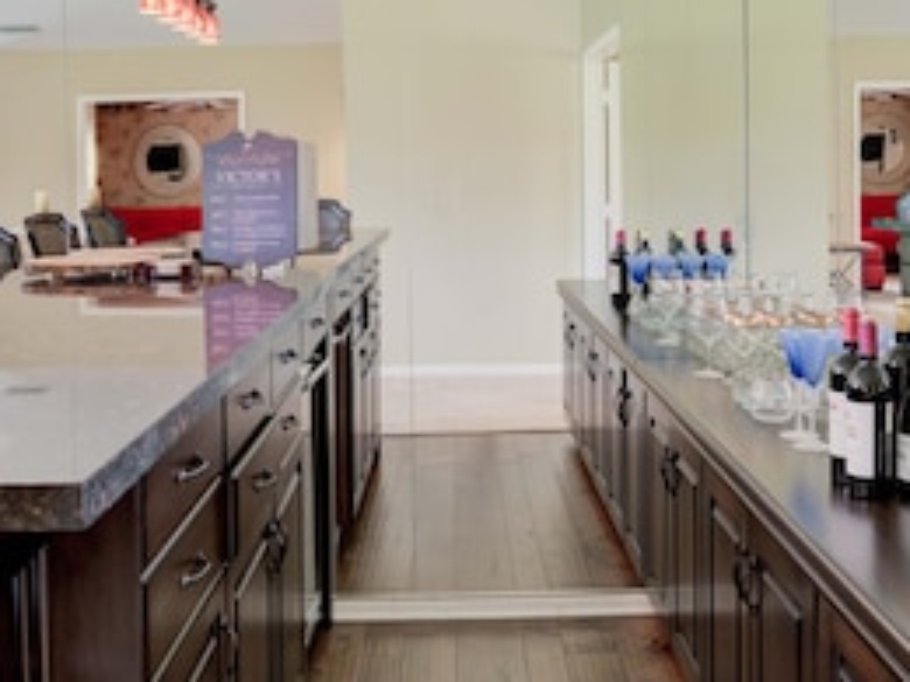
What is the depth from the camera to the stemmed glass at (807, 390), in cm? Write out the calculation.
Edge pixels: (810, 327), (810, 452)
True size across the line of sight ≈ 24.6 cm
Size in pixels = 452 − 327 = 125 px
Focal length ≈ 1140 px
Depth = focal length × true size / size in pixels = 1140 × 24.6 / 125 = 224.4 cm
